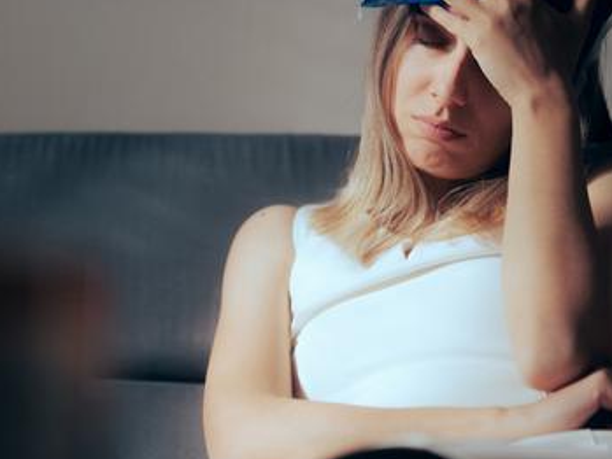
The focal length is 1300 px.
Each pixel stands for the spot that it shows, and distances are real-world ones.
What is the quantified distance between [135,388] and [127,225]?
217 millimetres

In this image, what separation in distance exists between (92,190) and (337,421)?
69 centimetres

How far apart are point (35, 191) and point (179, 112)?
342 millimetres

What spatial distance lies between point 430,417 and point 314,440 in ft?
0.35

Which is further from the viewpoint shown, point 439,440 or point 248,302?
point 248,302

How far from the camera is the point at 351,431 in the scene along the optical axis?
3.84 feet

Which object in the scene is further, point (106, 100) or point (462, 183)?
point (106, 100)

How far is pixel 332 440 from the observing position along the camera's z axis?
1.18 m

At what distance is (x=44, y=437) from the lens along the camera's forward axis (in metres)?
0.34

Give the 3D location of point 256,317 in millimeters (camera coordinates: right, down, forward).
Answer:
(-52, 95, 1397)

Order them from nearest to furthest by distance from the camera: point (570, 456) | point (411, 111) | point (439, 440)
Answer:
point (570, 456), point (439, 440), point (411, 111)

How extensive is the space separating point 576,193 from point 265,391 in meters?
0.37

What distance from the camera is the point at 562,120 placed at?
4.13 ft

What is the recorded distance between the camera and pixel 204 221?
1718 mm

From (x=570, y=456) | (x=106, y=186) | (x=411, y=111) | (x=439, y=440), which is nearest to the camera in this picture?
(x=570, y=456)

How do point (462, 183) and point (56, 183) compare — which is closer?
point (462, 183)

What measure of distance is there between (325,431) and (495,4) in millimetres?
465

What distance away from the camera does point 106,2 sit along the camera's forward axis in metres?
2.04

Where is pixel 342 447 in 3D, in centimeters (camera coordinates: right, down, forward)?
(3, 20, 117)

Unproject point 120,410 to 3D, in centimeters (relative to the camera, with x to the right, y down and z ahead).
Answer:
(-24, 23, 165)

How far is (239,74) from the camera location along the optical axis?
2015 mm

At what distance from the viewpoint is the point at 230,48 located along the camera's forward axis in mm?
2013

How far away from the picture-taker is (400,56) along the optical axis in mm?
1417
